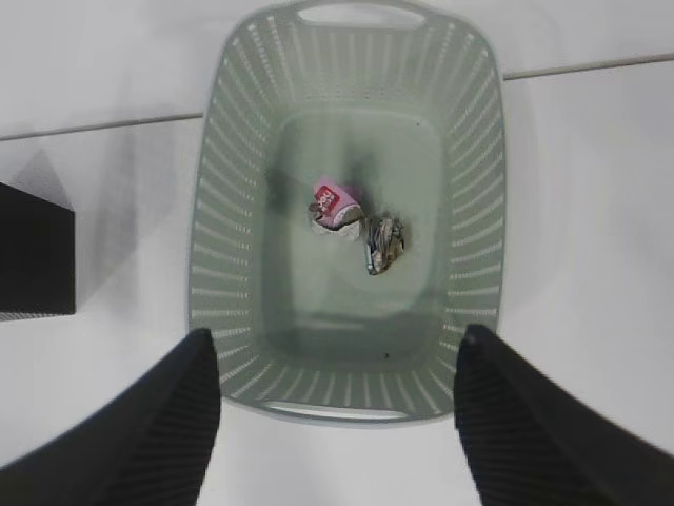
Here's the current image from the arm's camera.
**What depth would a depth sensor at the camera report for the spot at pixel x=328, y=423?
(A) 237 millimeters (B) 138 millimeters**
A

**depth of the spot at pixel x=215, y=45
(A) 190 millimeters (B) 372 millimeters**
B

**Estimate, in the real 3D scene, the distance from the spot at pixel x=419, y=214 to the spot at pixel x=215, y=45.
(A) 189 millimeters (B) 283 millimeters**
A

**Give me the range from the camera to the spot at pixel x=472, y=135.
(A) 941 millimeters (B) 179 millimeters (C) 541 millimeters (D) 311 millimeters**
D

**For the spot at pixel x=93, y=35 and the spot at pixel x=382, y=484, whose distance to the camera is larger?
(A) the spot at pixel x=382, y=484 (B) the spot at pixel x=93, y=35**
B

**What's the distance from my viewpoint to the spot at pixel x=554, y=285?
(A) 332 millimeters (B) 576 millimeters**
A

**How far away from the viewer does the spot at pixel x=419, y=214 sit?
(A) 344 millimeters (B) 139 millimeters (C) 219 millimeters**
A

